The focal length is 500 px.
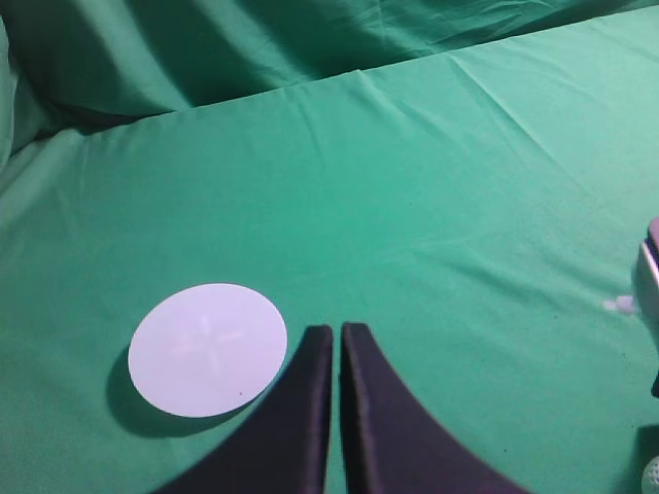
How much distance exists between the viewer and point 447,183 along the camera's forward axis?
51.1 cm

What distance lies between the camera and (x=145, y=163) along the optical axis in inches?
23.84

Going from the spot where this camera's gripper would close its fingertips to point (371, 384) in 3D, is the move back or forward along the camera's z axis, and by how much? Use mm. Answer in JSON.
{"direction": "back", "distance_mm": 32}

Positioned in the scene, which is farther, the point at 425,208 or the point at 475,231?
the point at 425,208

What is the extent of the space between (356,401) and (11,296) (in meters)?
0.48

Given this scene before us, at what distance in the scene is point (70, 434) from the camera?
14.02 inches

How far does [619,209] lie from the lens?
45.4 centimetres

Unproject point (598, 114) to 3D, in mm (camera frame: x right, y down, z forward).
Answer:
(297, -128, 566)

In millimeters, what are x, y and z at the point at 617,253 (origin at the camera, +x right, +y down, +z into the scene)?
(235, 19, 418)

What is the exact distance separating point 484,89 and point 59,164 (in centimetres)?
53.2

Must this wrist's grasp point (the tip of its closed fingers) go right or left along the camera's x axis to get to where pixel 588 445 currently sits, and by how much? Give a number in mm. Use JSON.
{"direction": "right", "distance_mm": 156}

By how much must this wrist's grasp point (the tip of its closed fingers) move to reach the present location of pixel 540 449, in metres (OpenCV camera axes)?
(0.127, 0.103, 0.193)

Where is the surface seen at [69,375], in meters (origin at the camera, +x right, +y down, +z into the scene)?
(-0.200, 0.111, 0.393)

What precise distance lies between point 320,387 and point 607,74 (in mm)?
672

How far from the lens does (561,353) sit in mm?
358

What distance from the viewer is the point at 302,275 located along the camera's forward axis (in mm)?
443

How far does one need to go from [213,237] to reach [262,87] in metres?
0.31

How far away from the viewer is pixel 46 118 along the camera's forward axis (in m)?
0.67

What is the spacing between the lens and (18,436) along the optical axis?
0.36 m

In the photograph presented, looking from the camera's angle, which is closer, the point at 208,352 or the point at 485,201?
the point at 208,352

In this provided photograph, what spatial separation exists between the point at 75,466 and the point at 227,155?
358 millimetres

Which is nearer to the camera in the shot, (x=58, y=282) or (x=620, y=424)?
(x=620, y=424)

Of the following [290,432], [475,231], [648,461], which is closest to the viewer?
[290,432]

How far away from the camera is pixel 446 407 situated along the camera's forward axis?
1.115 ft

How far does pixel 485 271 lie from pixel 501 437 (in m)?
0.14

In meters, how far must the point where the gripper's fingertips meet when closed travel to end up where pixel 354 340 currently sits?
0.02

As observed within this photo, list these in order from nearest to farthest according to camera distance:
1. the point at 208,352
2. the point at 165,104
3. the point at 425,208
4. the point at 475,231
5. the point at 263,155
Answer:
1. the point at 208,352
2. the point at 475,231
3. the point at 425,208
4. the point at 263,155
5. the point at 165,104
